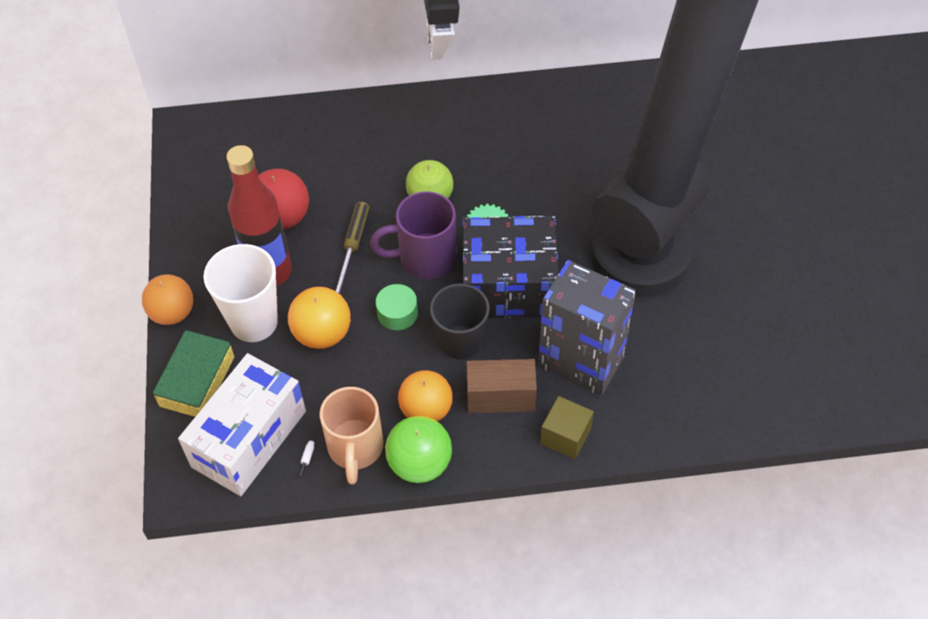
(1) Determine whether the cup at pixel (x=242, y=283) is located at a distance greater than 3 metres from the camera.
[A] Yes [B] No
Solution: B
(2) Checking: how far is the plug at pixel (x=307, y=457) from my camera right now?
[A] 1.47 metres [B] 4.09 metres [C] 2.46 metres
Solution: A
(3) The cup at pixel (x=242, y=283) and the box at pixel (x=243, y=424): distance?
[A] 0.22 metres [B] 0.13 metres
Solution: A
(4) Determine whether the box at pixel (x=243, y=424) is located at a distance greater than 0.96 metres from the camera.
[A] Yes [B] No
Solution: A
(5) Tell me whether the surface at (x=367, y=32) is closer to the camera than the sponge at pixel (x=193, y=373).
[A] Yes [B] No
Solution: B
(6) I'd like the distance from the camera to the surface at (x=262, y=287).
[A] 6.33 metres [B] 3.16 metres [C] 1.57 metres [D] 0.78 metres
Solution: C
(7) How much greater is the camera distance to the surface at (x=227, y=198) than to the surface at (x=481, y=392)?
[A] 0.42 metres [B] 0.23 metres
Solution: B
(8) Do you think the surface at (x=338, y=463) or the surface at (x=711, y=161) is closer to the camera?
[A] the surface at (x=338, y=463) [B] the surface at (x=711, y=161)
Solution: A
